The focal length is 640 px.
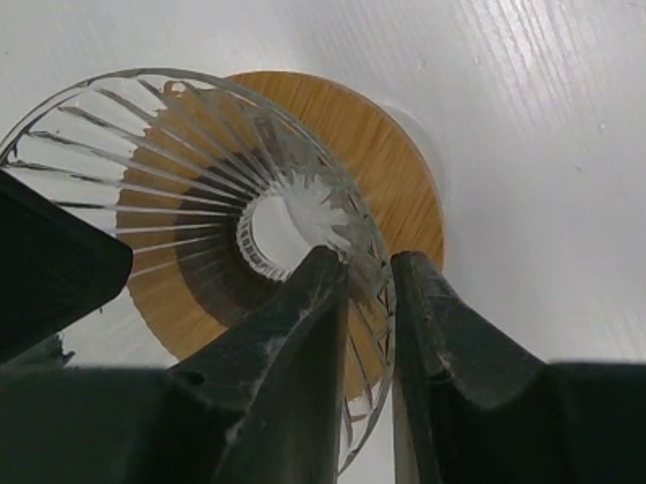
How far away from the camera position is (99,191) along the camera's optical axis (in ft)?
0.635

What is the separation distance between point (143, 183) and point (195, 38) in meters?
0.164

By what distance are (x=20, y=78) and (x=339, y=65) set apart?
0.181 m

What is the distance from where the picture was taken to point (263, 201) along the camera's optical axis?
0.193m

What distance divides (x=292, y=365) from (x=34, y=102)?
1.095ft

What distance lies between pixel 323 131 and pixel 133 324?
243 mm

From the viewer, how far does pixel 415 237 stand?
0.583 ft

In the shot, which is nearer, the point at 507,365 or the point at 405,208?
the point at 507,365

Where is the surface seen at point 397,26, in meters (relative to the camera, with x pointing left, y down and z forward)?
(-0.036, -0.105, 0.301)

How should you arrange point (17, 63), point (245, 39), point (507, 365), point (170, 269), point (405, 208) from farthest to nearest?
1. point (17, 63)
2. point (245, 39)
3. point (170, 269)
4. point (405, 208)
5. point (507, 365)

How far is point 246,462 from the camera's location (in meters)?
0.052

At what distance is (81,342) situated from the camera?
39.3 centimetres

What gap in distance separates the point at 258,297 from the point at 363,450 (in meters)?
0.198

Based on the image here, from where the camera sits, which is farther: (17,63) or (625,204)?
(17,63)

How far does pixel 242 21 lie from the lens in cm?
32.0

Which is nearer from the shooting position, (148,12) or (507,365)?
(507,365)

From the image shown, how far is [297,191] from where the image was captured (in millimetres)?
187

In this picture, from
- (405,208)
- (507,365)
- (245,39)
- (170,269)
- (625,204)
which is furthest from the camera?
(245,39)

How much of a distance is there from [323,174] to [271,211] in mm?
24

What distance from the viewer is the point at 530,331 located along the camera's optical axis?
32.4 centimetres

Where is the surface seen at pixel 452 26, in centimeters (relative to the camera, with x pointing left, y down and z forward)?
(-6.2, -10.4, 29.5)

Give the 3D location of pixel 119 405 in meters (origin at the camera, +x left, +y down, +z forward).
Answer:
(0.010, 0.008, 0.034)

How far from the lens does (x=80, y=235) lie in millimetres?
153
